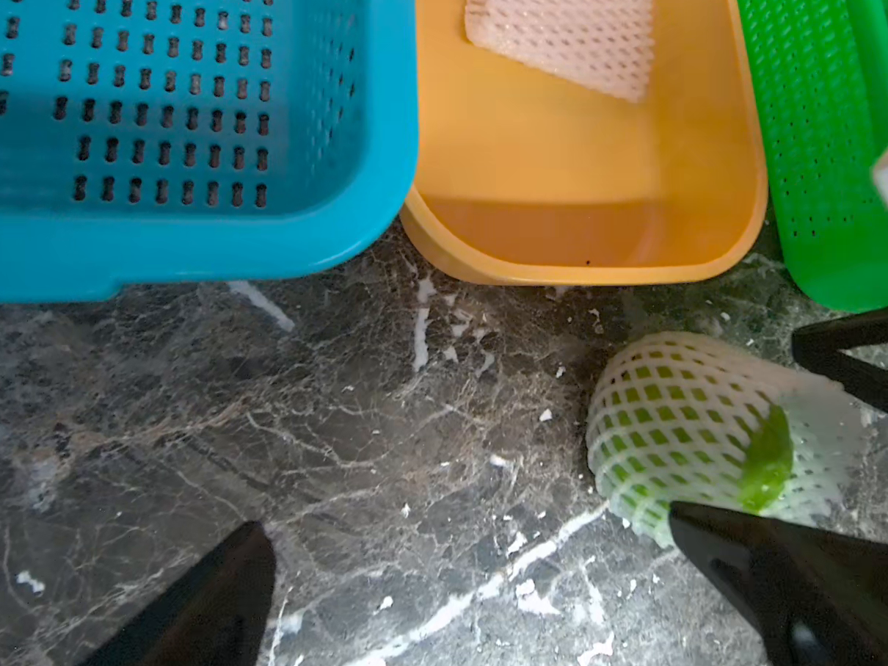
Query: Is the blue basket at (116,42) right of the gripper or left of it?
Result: left
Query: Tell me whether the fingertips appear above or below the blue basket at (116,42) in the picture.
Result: Below
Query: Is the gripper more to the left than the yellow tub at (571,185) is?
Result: Yes
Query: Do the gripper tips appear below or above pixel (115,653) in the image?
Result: Above
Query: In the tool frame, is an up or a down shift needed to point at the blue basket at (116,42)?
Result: up
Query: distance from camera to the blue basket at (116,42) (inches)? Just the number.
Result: 7.9
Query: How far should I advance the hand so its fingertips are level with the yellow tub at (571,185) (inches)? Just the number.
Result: 7.2
